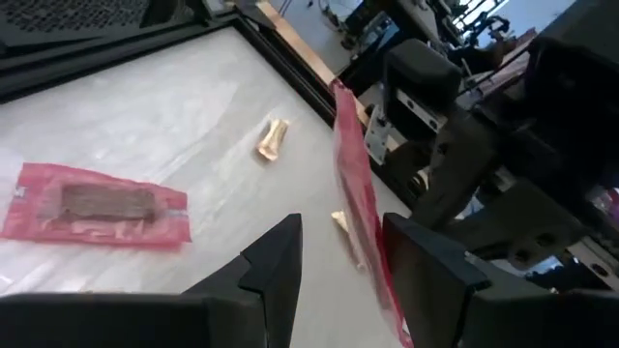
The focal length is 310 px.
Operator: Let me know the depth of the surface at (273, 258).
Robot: The distance between the camera and the surface at (273, 258) comes out to 7.2cm.
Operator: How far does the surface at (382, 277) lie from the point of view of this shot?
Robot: Seen from the camera, the surface at (382, 277) lies at a depth of 10.5cm.
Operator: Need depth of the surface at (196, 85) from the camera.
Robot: From the lens, the surface at (196, 85) is about 36.0cm away.
